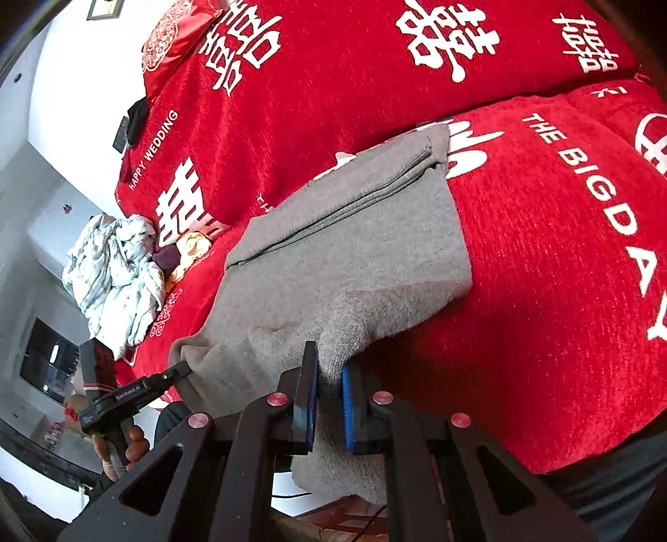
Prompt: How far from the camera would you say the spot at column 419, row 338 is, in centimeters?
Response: 16.7 cm from the camera.

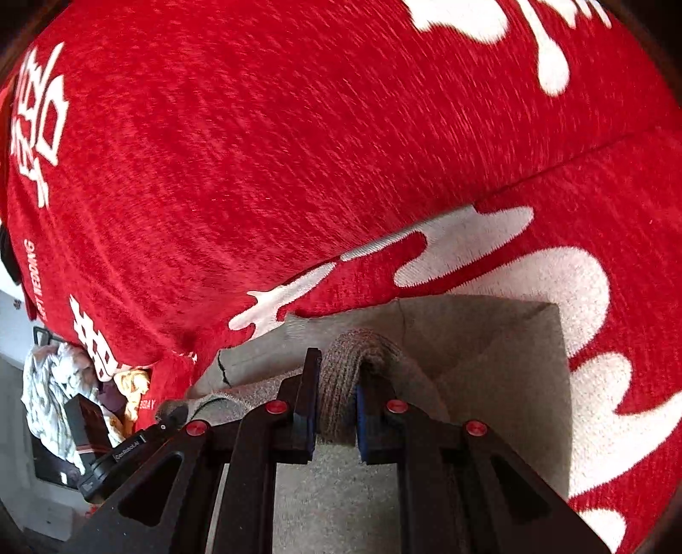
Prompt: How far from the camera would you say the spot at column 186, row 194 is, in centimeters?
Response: 14.6 cm from the camera.

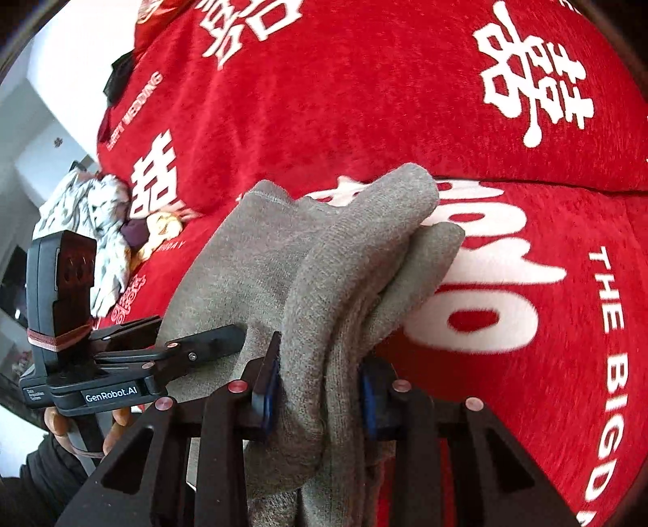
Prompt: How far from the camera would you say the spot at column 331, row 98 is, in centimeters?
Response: 28.0 cm from the camera.

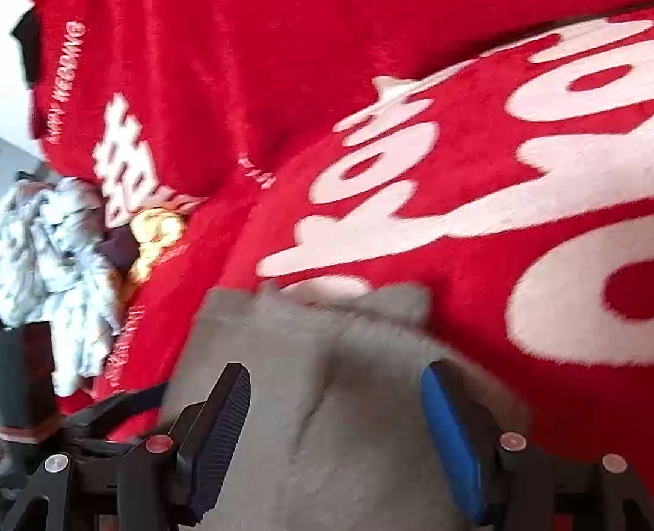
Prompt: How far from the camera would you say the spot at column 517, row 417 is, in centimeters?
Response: 10.0 cm from the camera.

